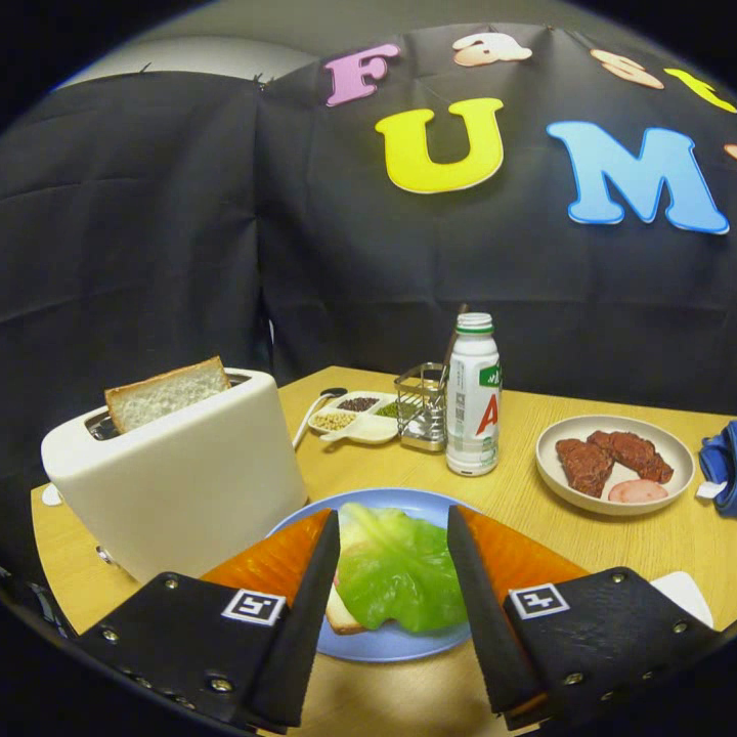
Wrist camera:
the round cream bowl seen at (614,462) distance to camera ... 33.1 centimetres
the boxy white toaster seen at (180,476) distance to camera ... 19.6 centimetres
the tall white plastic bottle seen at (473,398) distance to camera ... 34.7 centimetres
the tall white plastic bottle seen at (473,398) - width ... 5.9 centimetres
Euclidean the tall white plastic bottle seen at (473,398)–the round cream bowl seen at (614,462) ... 20.4 centimetres
